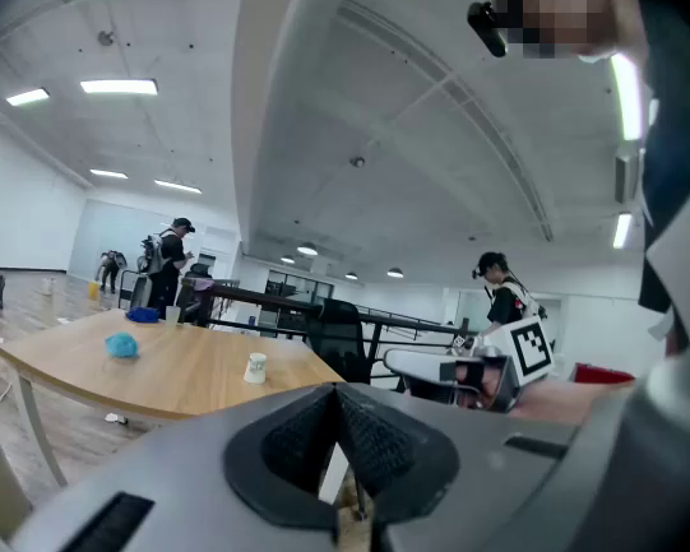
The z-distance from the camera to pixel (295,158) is 320.3 cm.
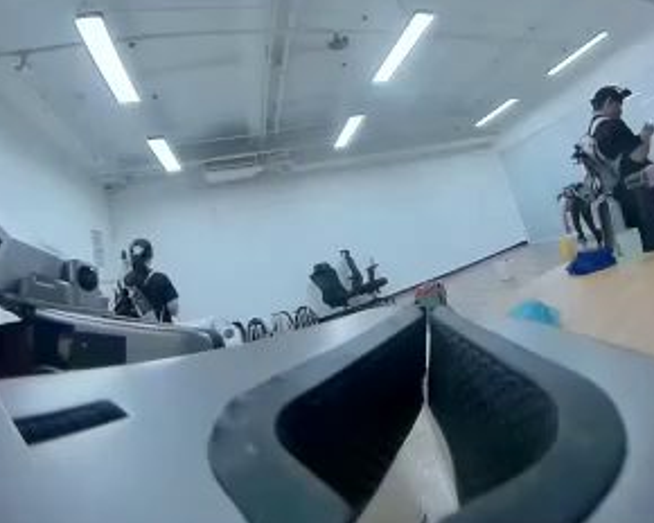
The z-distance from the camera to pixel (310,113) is 571.3 cm.
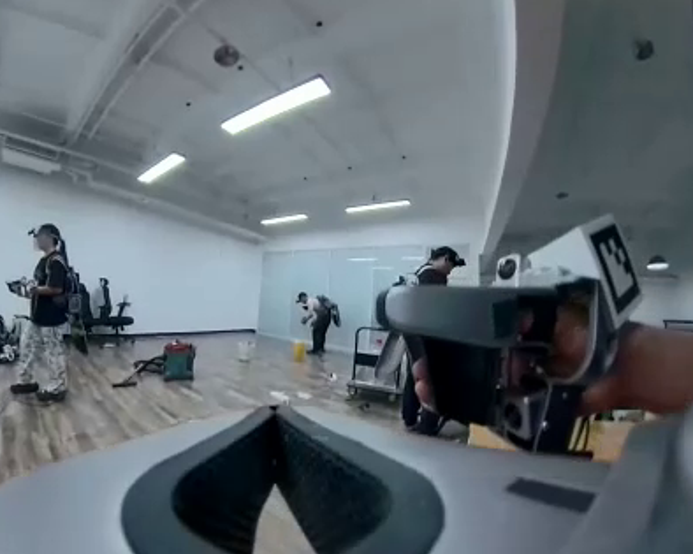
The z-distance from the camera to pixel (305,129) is 388.8 cm.
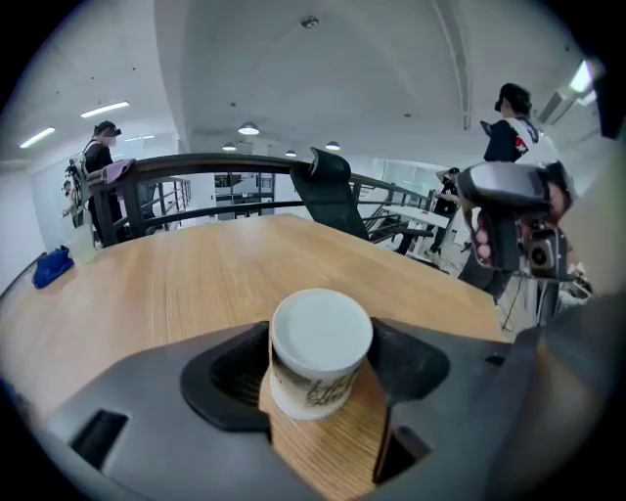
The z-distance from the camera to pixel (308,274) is 27.6 cm.
